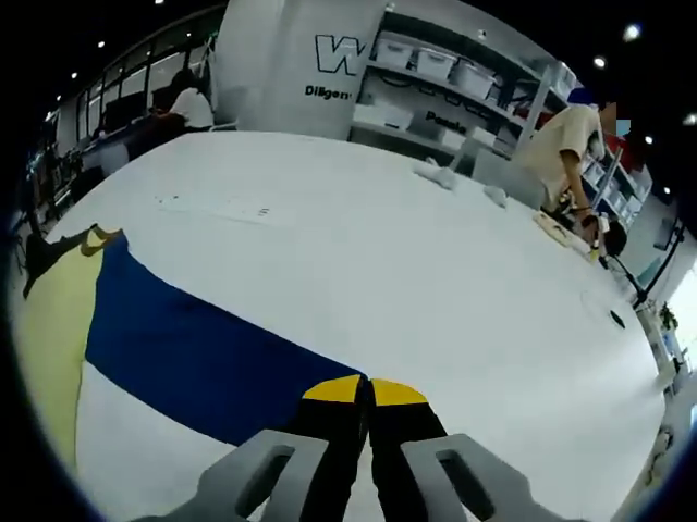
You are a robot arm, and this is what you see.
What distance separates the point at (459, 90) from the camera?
~49.3 inches
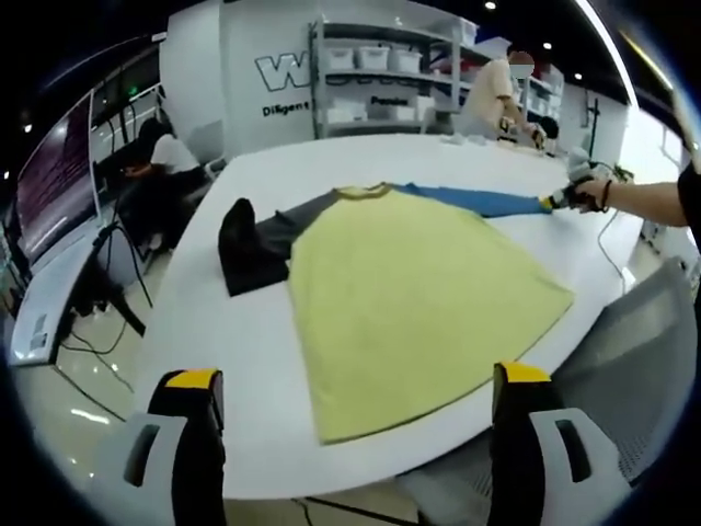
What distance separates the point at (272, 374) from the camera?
~7.6 inches
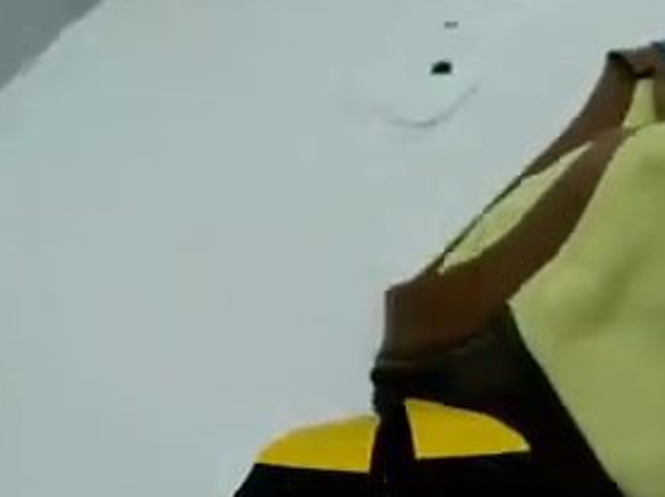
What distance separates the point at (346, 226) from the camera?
~7.3 inches
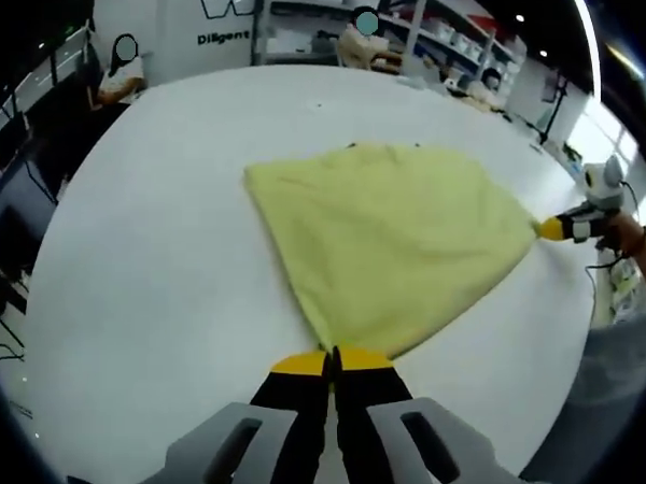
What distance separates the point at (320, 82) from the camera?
~20.6 inches
